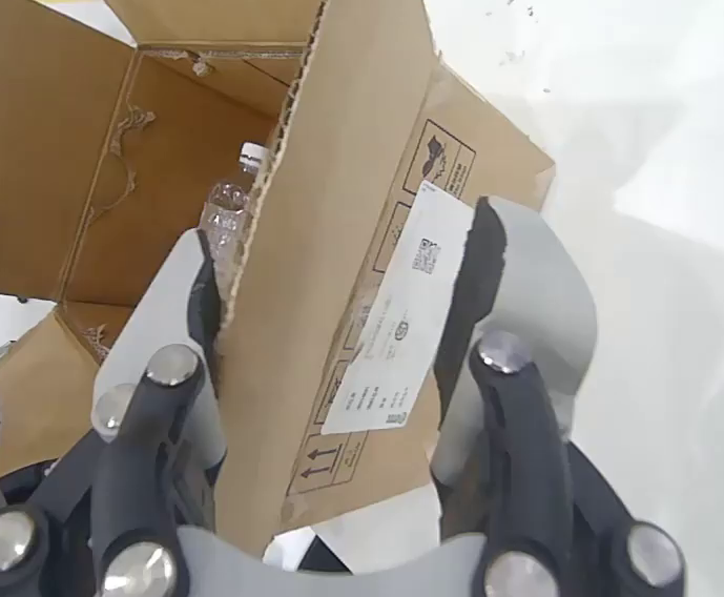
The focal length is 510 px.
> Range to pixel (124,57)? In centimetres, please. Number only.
36.2
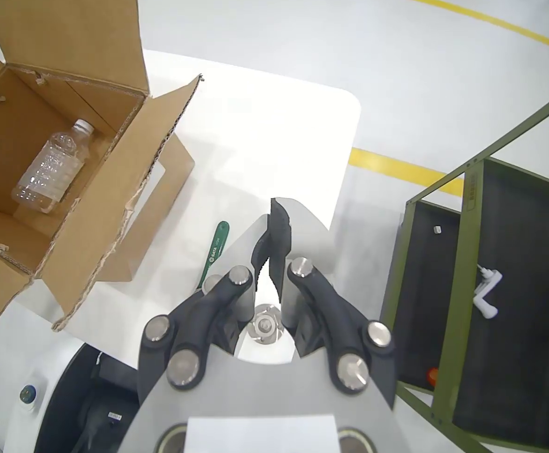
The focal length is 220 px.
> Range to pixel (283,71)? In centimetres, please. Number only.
122.2
